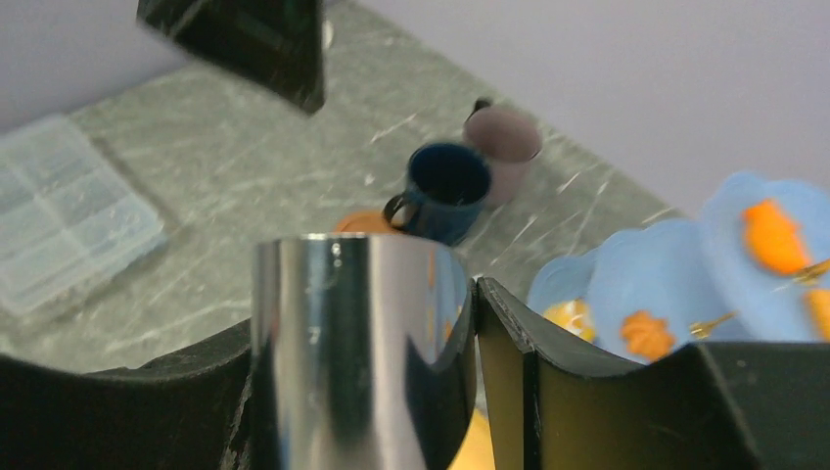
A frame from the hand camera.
Q1. If this image were rotated 180 degrees, which side of the gripper would the mauve mug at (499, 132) be on, left or right?
A1. Left.

Q2. From the camera's view, does putting your hand on the left side of the mauve mug and pushing move the mauve mug toward the shiny metal cylinder at (364, 356)?
A2. No.

Q3. In a depth map where nearer surfaces are rendered brighter, which of the mauve mug or the shiny metal cylinder at (364, 356) would appear brighter?
A3. The shiny metal cylinder.

